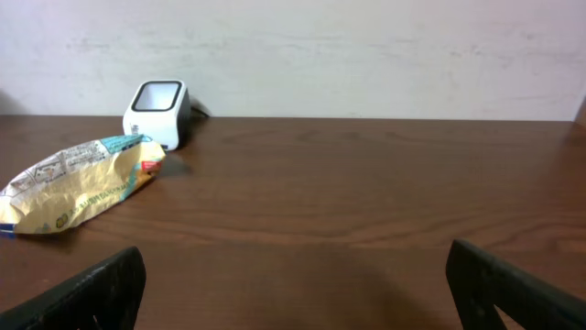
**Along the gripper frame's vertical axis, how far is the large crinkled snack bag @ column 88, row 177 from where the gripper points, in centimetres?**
Down: 8.7 cm.

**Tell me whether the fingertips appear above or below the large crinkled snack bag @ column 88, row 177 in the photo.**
Below.

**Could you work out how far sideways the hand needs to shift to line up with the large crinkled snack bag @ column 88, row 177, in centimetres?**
Left: 23.9 cm.

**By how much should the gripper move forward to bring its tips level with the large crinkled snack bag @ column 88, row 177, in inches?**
9.2 in.

